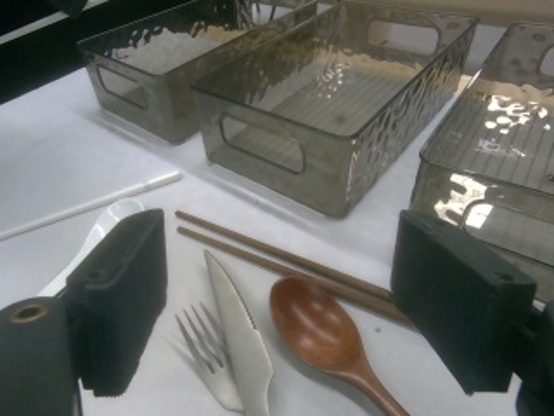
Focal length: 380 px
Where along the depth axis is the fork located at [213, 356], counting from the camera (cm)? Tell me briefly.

Seen from the camera, the fork located at [213, 356] lies at a depth of 22.0 centimetres.

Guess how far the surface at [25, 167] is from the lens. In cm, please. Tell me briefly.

Seen from the camera, the surface at [25, 167] lies at a depth of 36.8 centimetres.

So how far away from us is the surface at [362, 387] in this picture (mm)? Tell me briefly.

The distance from the camera to the surface at [362, 387] is 198 millimetres.

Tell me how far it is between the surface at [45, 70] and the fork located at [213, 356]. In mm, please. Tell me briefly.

From the surface at [45, 70] to the fork located at [213, 356] it is 610 millimetres.

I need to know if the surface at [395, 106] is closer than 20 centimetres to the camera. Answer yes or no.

no

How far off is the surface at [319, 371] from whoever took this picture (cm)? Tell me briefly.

The camera sees the surface at [319, 371] at a depth of 21.4 centimetres.

